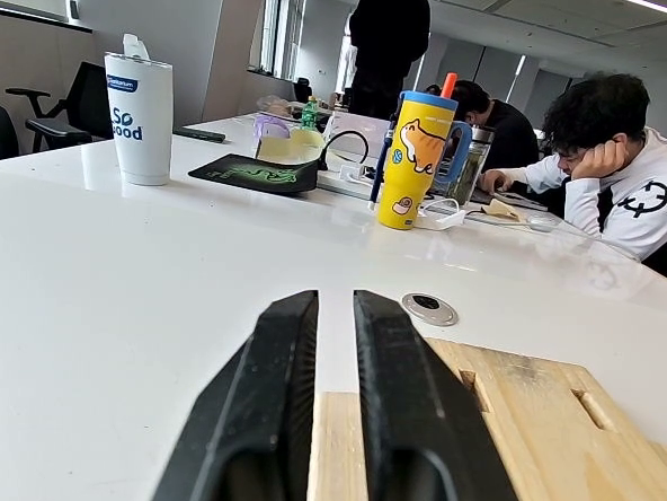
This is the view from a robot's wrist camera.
In the real scene, the spot at pixel x=58, y=430 and the spot at pixel x=329, y=219 are separated by 17.7 inches, point to point.
From the spot at pixel x=169, y=315 to the spot at pixel x=130, y=493 it is 5.4 inches.
Between the spot at pixel x=130, y=493 and the spot at pixel x=166, y=175, the one more in the foreground is the spot at pixel x=130, y=493.
The spot at pixel x=630, y=199 is more remote from the camera than the spot at pixel x=58, y=430 by 28.9 inches.
The range from the camera to the spot at pixel x=329, y=219 is 22.4 inches.
In this image, the depth of the spot at pixel x=498, y=366 is roughly 9.7 inches.
